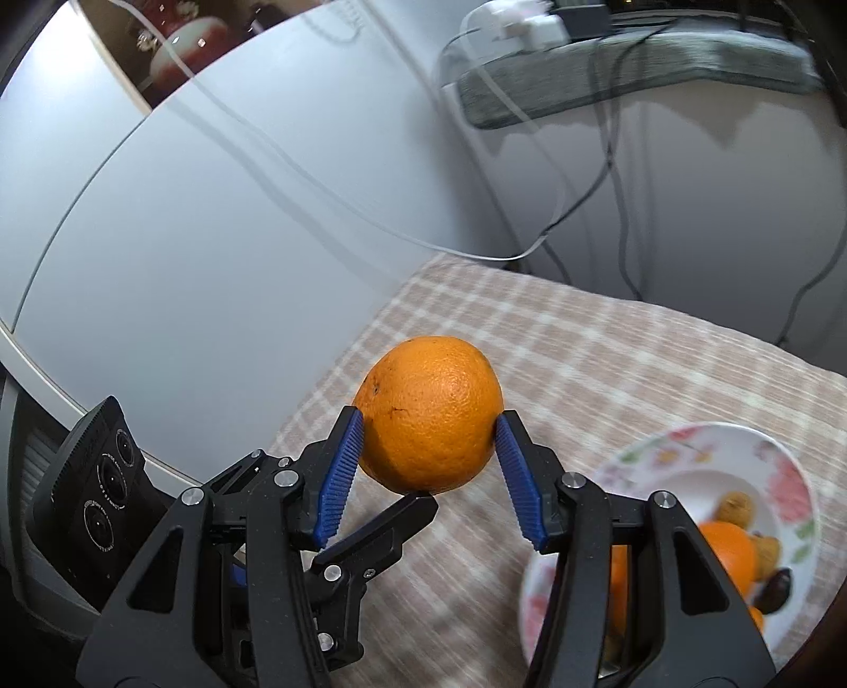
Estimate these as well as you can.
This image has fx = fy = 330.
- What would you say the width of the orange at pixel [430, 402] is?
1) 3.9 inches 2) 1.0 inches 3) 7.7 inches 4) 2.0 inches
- 4
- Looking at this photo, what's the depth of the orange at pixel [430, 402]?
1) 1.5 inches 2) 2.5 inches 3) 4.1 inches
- 3
